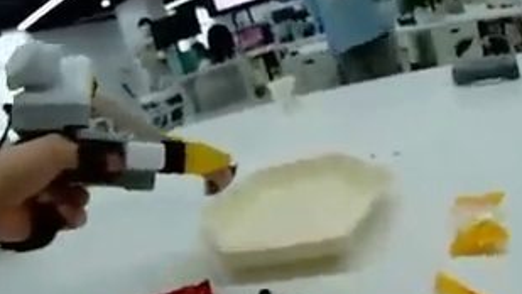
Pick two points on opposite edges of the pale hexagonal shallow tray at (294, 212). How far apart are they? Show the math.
True size ≈ 20.5 cm
Edge pixels: (203, 227), (384, 196)
Size in the image = √((384 − 203)² + (227 − 196)²) = 184 px
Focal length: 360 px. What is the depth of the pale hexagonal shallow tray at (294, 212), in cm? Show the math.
Distance from the camera = focal length × true size ÷ size in the image = 360 × 20.5 ÷ 184 = 40.1 cm
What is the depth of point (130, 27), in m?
5.161
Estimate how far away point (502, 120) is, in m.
0.419
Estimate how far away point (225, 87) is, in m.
2.295
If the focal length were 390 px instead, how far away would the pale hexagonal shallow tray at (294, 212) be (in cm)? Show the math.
Distance from the camera = focal length × true size ÷ size in the image = 390 × 20.5 ÷ 184 = 43.5 cm
